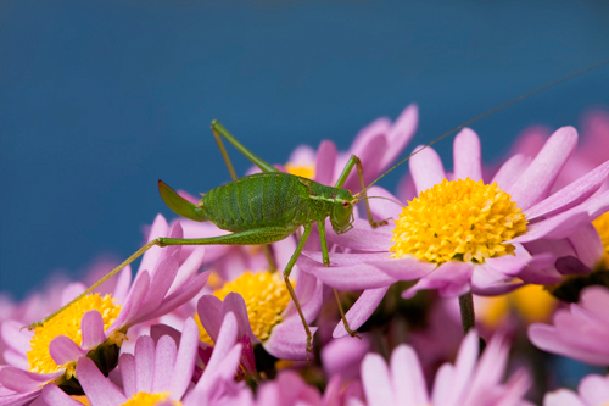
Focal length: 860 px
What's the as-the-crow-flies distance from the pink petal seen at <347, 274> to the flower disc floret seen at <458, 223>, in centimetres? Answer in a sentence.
The segment joining the pink petal seen at <347, 274> and the flower disc floret seen at <458, 223> has a length of 1.4 cm.

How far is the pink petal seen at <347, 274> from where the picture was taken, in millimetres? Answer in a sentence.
The pink petal seen at <347, 274> is at a depth of 78 mm.

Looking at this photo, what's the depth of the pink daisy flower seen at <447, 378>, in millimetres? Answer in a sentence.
Looking through the camera, the pink daisy flower seen at <447, 378> is about 69 mm away.

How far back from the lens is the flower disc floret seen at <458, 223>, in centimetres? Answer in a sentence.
The camera sees the flower disc floret seen at <458, 223> at a depth of 8.5 cm.

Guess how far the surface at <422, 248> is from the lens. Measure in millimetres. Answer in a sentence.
The surface at <422, 248> appears at a camera distance of 87 mm.

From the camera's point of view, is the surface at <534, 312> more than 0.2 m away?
No

